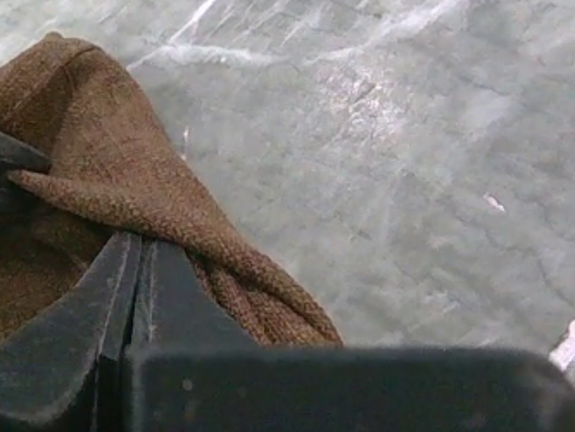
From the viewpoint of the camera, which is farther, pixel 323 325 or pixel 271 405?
pixel 323 325

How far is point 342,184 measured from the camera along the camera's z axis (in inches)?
6.18

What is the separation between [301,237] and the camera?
15.5 cm

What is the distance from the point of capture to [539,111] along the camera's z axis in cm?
15.1

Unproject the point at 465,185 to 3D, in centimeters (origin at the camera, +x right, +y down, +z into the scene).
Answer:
(3.3, -0.6, 15.0)

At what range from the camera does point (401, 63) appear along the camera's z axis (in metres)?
0.163

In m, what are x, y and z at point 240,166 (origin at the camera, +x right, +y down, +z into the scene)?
(-0.011, -0.011, 0.165)

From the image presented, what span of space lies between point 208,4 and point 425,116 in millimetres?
63

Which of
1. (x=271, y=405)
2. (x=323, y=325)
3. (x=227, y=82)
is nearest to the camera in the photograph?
(x=271, y=405)

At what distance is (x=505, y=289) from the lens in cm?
14.1

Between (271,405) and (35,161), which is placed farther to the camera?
(35,161)

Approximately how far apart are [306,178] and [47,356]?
8.7cm

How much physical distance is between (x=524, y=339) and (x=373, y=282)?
28 millimetres

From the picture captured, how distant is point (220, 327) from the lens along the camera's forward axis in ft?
0.304

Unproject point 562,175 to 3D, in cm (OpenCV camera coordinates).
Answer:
(4.9, -0.8, 14.5)

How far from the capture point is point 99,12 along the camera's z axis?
19.2cm

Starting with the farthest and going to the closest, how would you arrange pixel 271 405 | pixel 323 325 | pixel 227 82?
1. pixel 227 82
2. pixel 323 325
3. pixel 271 405

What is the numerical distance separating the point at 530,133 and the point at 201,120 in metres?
0.070

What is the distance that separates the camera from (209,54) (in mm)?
178

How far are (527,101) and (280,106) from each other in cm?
5.0

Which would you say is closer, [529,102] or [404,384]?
[404,384]

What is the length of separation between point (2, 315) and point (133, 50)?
2.87 inches

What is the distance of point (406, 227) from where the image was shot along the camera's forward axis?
150 millimetres
